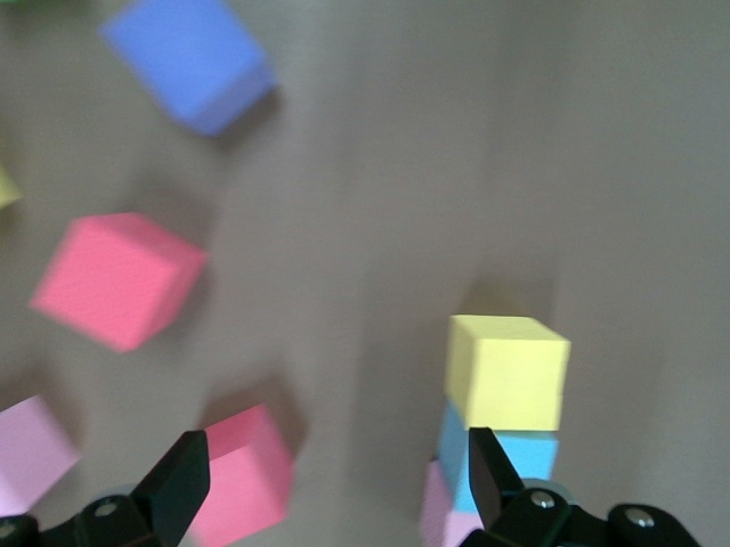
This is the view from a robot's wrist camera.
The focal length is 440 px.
1. From where this photo was taken, how far away is the surface at (355, 392)?
[A] 22.1 cm
[B] 33.9 cm
B
2. Let me know whether the surface at (407, 56) is farther from the camera than 54 cm.
[A] Yes
[B] No
B
3. depth of the surface at (34, 121)
[A] 15.9 cm
[B] 29.0 cm
[C] 8.8 cm
B
